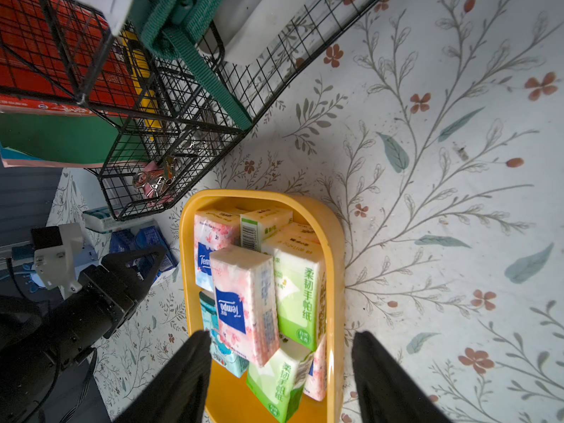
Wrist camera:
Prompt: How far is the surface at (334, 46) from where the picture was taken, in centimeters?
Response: 20.3 cm

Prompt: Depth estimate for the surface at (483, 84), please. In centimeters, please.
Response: 15.7 cm

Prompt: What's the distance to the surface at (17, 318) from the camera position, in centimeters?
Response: 21.7 cm

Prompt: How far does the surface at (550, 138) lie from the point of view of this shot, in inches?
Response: 5.7 in

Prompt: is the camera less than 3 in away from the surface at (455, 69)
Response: No

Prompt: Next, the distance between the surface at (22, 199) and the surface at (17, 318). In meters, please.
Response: 0.563 m

